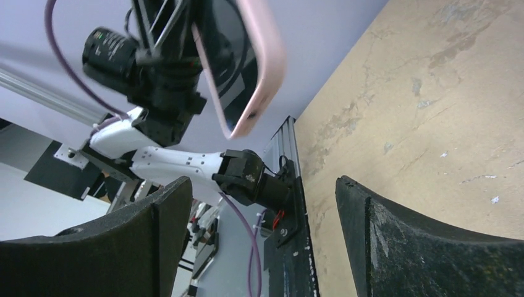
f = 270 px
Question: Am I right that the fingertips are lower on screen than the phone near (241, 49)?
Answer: yes

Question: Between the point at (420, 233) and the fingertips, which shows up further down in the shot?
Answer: the point at (420, 233)

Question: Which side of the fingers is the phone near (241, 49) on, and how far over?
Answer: 1.1 centimetres left

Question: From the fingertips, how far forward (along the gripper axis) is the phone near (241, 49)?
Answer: 4.0 centimetres

